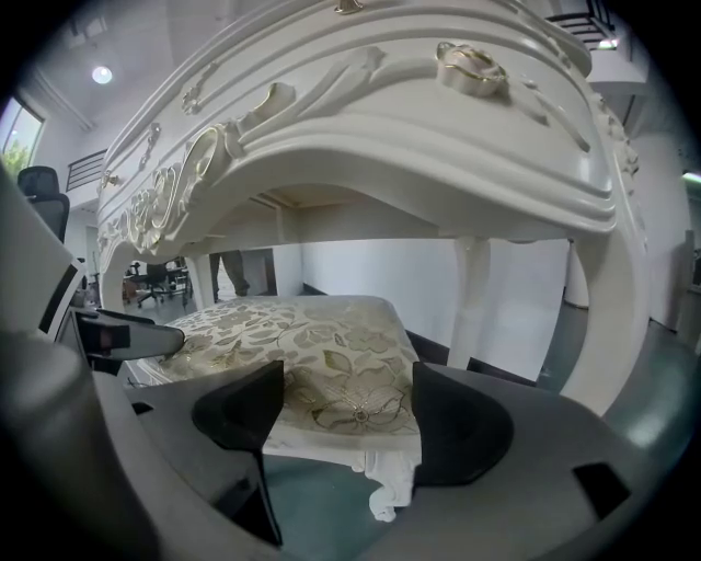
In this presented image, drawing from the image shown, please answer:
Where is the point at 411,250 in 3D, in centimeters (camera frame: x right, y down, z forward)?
(29.4, -14.9, 79.2)

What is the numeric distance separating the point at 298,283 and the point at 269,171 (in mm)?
2034

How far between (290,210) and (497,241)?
665 millimetres

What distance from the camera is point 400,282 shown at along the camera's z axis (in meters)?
0.878

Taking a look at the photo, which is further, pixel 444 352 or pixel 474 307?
pixel 444 352

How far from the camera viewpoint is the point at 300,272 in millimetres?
2049

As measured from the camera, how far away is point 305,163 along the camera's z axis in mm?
67

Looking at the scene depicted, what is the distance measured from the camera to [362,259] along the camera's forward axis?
3.661ft

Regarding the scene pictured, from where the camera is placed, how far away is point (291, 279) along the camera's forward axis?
1.873m

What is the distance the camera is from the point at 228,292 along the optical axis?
1713 mm

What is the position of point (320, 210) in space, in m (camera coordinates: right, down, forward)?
(-0.074, -0.162, 0.368)

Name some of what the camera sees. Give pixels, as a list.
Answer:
- stool [295, 328]

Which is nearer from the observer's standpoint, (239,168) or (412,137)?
(412,137)

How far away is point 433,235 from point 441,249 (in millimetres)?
377

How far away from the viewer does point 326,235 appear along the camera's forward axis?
1.258 feet

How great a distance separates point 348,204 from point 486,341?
0.705m

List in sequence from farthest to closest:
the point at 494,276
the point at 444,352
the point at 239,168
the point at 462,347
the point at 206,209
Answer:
the point at 444,352
the point at 494,276
the point at 462,347
the point at 206,209
the point at 239,168

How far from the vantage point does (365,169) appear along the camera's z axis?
0.062 m
